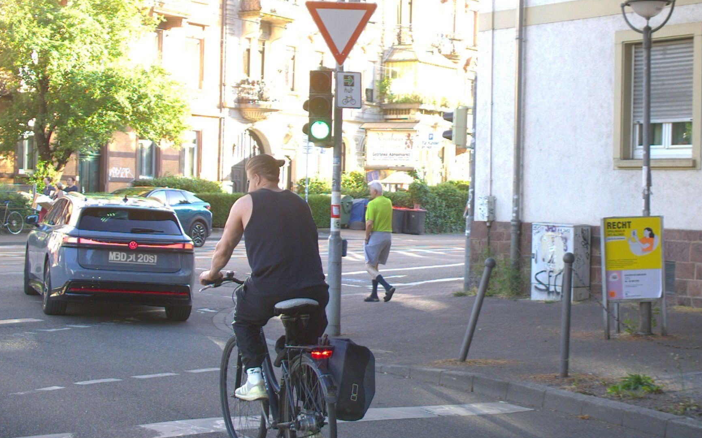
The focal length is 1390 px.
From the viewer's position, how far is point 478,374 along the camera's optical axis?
12094 mm

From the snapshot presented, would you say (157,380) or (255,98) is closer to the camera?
(157,380)

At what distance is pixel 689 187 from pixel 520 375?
6339 millimetres

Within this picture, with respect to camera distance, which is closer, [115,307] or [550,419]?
[550,419]

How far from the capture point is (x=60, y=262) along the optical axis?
57.7 ft

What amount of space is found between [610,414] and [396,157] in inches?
1977

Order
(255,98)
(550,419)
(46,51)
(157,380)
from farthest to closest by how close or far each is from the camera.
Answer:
1. (255,98)
2. (46,51)
3. (157,380)
4. (550,419)

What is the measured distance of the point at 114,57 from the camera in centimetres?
4424

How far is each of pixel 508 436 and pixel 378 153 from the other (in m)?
51.5

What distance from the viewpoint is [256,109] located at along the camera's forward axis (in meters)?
58.1

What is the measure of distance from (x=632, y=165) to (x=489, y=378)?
721 centimetres

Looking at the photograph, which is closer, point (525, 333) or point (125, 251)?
point (525, 333)

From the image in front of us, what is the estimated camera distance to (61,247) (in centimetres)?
1699

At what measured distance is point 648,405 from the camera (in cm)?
1034

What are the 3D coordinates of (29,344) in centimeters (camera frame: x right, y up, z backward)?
(-328, -127, -1423)

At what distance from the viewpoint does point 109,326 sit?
16.4m

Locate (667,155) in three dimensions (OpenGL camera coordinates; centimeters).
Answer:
(406, 81, -1788)

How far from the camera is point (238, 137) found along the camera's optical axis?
57449 mm

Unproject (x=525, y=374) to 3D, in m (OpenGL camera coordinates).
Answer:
(1.51, -1.34, -12.03)

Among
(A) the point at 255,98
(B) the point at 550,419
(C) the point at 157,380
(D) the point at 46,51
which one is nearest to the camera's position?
(B) the point at 550,419

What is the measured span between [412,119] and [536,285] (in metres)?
47.7

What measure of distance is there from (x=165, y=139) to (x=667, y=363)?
1458 inches

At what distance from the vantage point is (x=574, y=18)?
1916 centimetres
